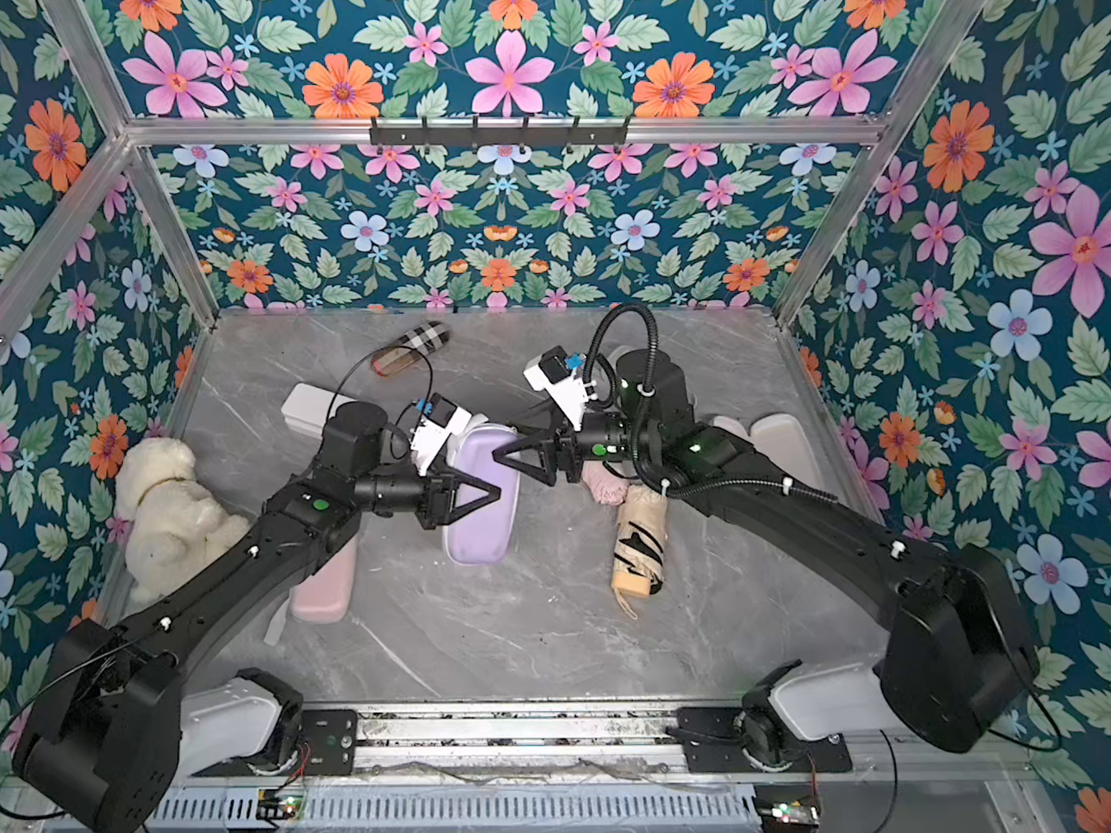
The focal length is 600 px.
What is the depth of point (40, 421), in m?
0.809
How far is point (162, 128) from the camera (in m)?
0.954
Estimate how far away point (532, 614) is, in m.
0.856
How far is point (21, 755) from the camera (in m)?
0.421
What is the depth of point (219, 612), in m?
0.480
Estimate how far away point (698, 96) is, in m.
0.927
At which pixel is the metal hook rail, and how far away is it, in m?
(423, 136), 0.936 m
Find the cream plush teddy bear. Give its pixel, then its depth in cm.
(177, 531), 82.7 cm
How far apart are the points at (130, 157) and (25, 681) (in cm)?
75.6
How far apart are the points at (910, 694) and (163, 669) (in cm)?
54.6
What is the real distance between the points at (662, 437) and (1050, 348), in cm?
50.8
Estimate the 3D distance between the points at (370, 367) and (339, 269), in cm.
21.5
